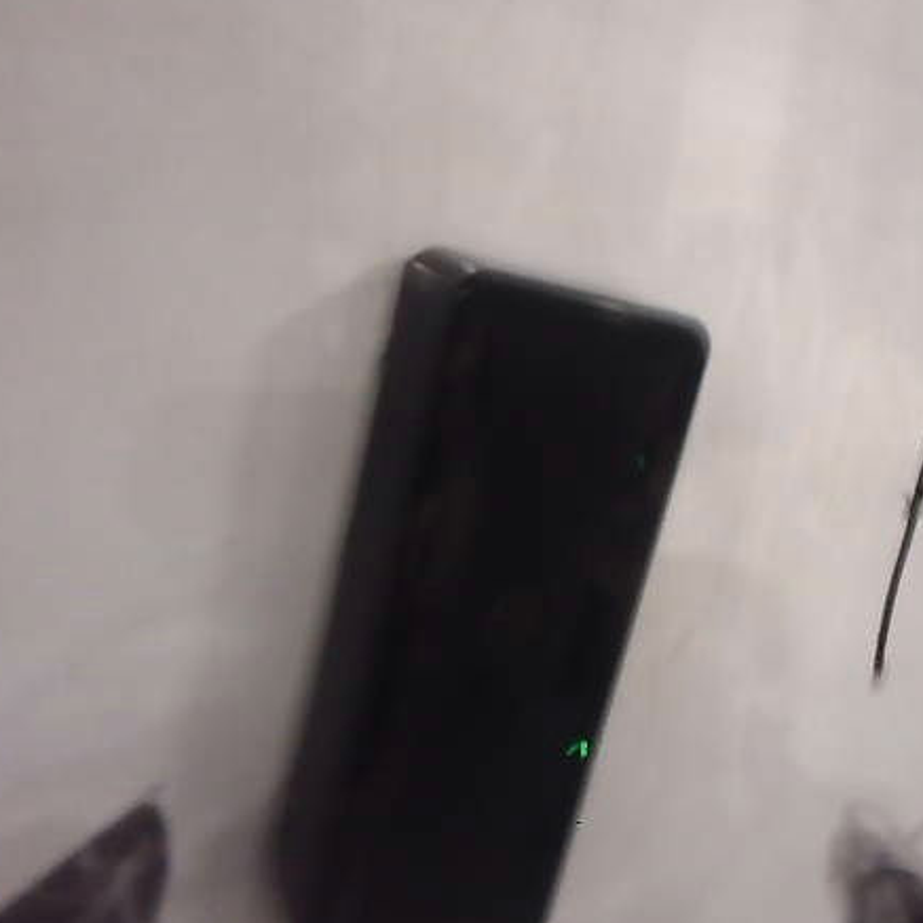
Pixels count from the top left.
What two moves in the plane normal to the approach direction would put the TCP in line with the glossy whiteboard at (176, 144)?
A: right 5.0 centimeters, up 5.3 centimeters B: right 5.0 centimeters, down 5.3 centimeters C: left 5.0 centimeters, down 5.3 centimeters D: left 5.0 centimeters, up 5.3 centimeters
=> D: left 5.0 centimeters, up 5.3 centimeters
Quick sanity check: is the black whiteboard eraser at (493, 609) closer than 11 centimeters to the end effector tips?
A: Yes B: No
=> A: Yes
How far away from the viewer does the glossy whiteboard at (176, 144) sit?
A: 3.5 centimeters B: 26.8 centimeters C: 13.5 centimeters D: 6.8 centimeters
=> C: 13.5 centimeters
